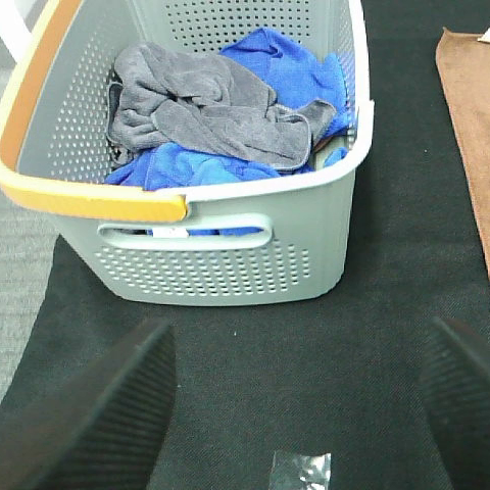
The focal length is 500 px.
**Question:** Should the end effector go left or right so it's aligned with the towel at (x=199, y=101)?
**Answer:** Should be left.

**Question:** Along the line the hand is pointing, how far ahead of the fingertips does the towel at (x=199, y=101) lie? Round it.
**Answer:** Around 0.43 m forward.

